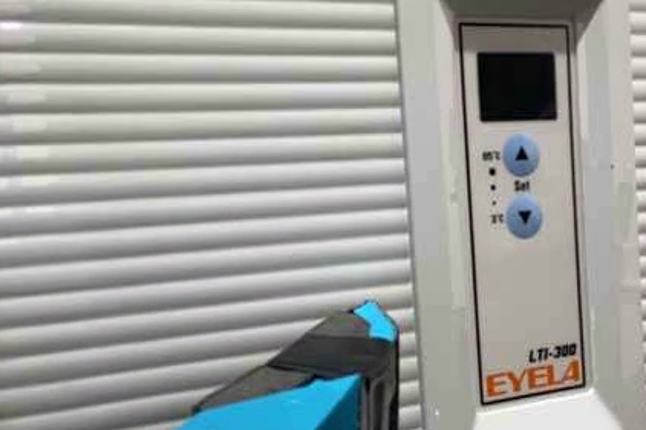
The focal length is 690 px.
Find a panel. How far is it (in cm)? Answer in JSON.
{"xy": [522, 271], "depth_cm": 22.5}
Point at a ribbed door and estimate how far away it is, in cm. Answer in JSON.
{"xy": [187, 149], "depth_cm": 18.7}
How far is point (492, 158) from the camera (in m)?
0.22
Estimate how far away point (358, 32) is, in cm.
20.2
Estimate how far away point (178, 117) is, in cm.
18.7
